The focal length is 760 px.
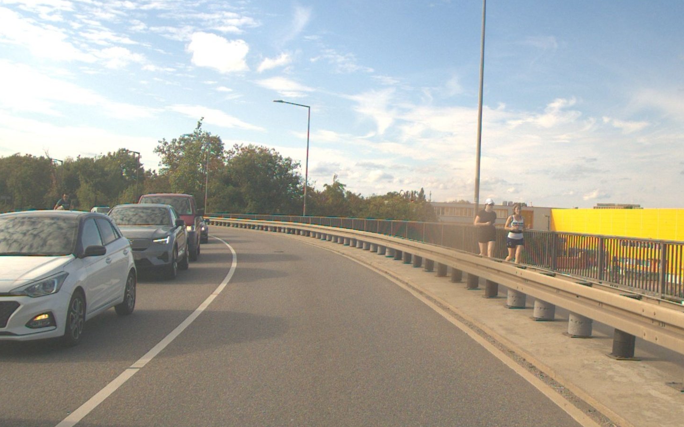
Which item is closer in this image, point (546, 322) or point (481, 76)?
point (546, 322)

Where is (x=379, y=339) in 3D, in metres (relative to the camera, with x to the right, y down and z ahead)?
(0.45, 1.44, 9.11)

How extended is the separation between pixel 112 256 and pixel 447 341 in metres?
4.61

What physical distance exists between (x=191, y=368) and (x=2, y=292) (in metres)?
2.26

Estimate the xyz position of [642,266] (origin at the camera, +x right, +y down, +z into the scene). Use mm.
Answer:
(5279, 885, 13142)

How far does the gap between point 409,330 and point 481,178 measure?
15.3m

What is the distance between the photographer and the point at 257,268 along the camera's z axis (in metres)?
20.0

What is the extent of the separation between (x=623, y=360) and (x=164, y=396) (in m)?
4.28

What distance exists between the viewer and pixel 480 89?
80.2ft

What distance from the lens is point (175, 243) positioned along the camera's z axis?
16.6m

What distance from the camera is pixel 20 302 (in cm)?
805

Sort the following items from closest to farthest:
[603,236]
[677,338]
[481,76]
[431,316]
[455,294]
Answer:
[677,338], [431,316], [455,294], [603,236], [481,76]

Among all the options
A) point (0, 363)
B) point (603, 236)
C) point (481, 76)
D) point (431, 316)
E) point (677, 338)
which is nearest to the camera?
point (677, 338)

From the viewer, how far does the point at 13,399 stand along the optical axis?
6.33 m

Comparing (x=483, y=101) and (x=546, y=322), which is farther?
(x=483, y=101)

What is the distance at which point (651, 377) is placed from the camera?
21.4 feet

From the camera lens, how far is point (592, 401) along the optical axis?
604 cm

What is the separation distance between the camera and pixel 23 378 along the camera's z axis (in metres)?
7.14

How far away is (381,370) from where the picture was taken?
734 cm

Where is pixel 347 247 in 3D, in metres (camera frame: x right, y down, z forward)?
(0.22, 1.24, 29.36)

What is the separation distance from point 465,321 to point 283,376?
13.5 feet

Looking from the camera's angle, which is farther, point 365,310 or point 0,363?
point 365,310

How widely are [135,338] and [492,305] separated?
17.7 ft
